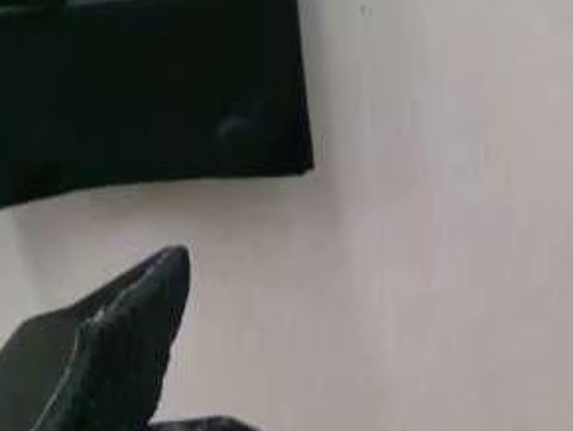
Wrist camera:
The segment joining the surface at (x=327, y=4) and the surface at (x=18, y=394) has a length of 49.9 centimetres.
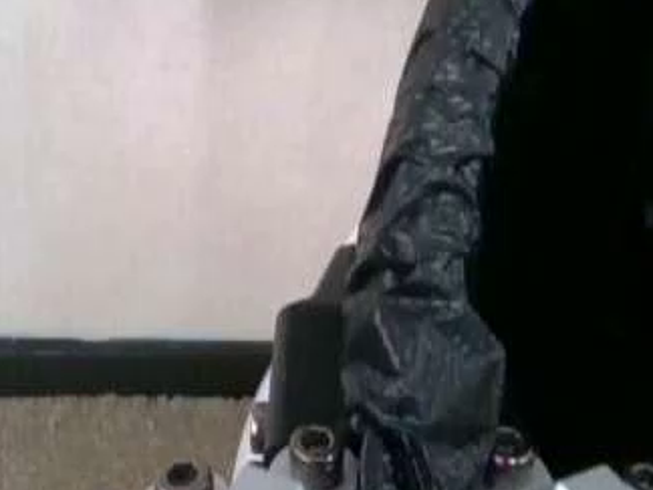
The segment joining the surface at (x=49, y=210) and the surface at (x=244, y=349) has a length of 19.1 centimetres.
